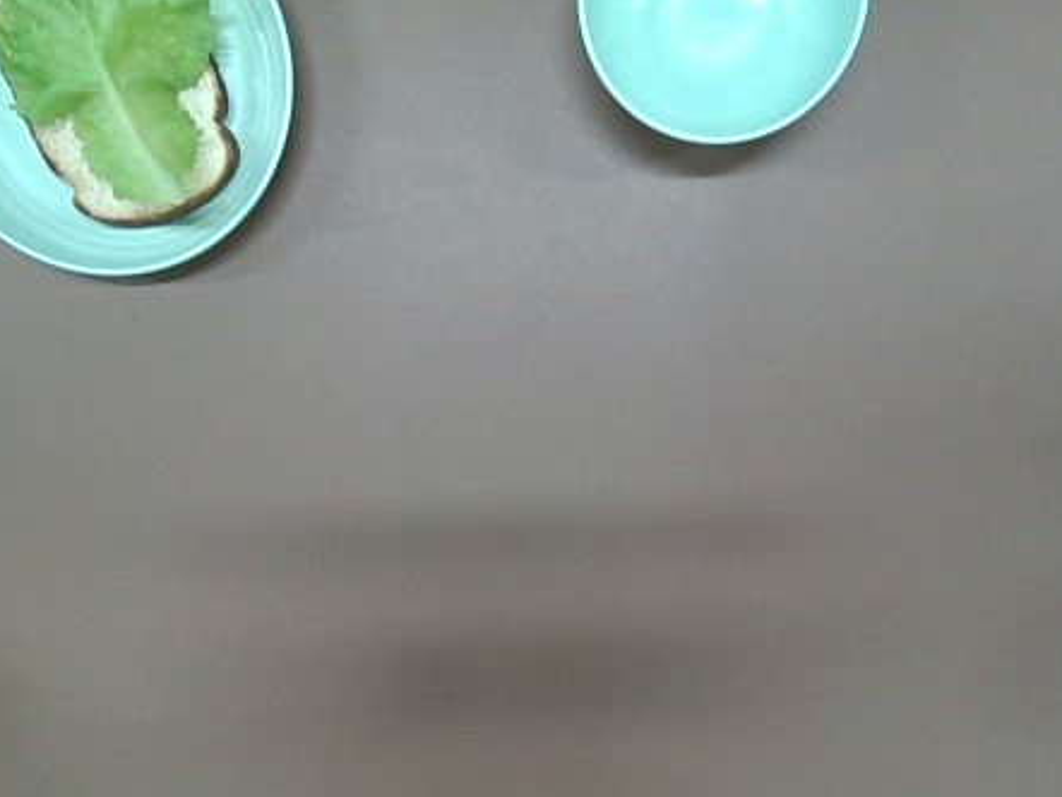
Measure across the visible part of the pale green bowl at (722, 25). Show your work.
Actual size ≈ 13.1 cm
Opposite edges: (582, 31), (861, 31)
Size in pixels = 861 − 582 = 279 px
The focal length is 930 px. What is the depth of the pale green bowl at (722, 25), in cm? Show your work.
Distance = focal length × actual size / size in pixels = 930 × 13.1 / 279 = 43.7 cm
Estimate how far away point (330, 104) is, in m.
0.49
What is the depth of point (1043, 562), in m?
0.53
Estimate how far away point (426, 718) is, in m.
0.56
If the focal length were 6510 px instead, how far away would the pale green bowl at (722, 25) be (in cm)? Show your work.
Distance = focal length × actual size / size in pixels = 6510 × 13.1 / 279 = 305.7 cm
